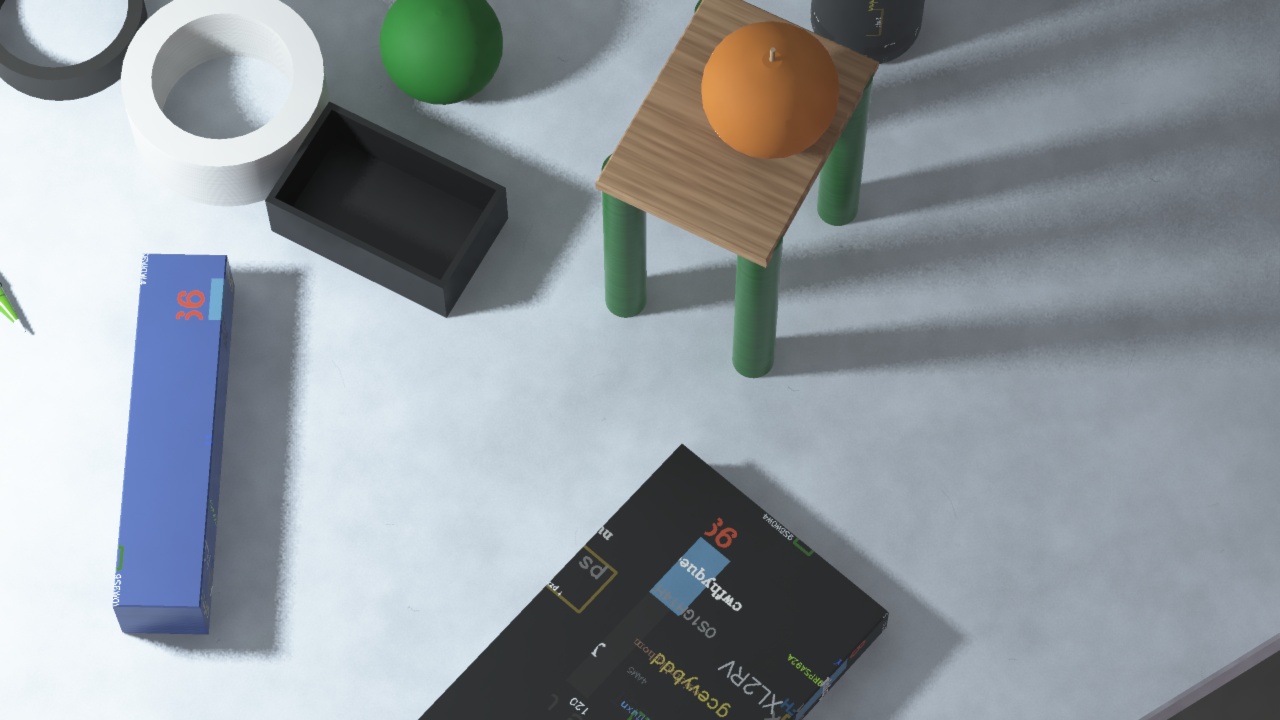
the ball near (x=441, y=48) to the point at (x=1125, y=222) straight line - 0.38 m
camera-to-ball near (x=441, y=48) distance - 2.00 m
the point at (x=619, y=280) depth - 1.96 m
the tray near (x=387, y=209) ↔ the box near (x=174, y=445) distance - 0.19 m
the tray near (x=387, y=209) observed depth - 2.02 m
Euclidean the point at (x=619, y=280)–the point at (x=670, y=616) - 0.18 m
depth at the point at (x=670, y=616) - 1.91 m
